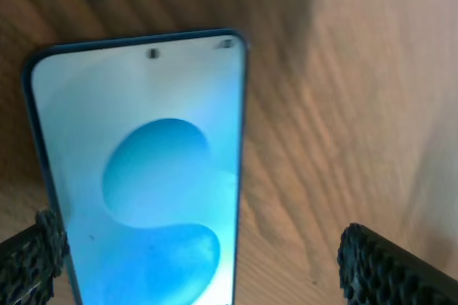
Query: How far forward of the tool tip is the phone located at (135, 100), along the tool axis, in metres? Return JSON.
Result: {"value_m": 0.027}
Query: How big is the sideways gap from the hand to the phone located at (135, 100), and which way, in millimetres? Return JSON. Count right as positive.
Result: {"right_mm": -20}
